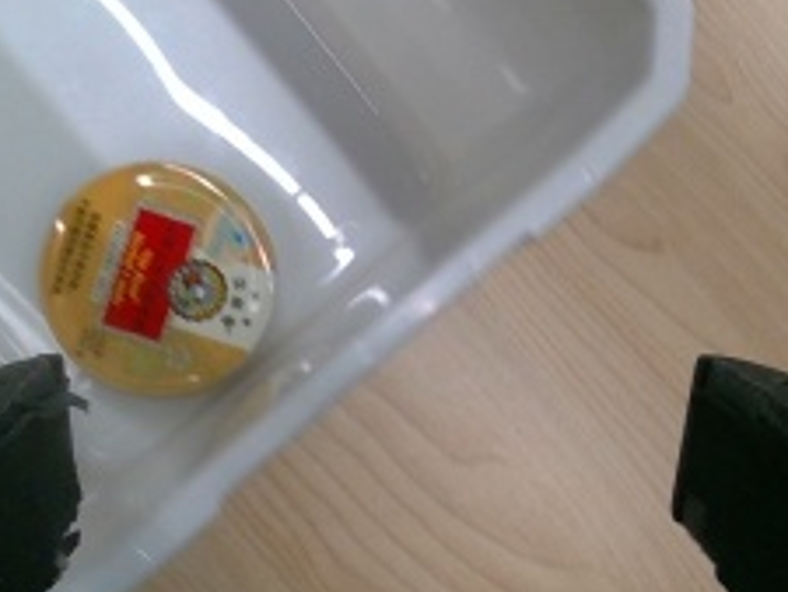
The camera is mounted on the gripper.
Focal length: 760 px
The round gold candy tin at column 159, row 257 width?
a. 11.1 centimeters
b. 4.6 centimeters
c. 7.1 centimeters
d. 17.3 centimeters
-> c
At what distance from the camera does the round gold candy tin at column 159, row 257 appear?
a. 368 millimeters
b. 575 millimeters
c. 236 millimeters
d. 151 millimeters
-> c
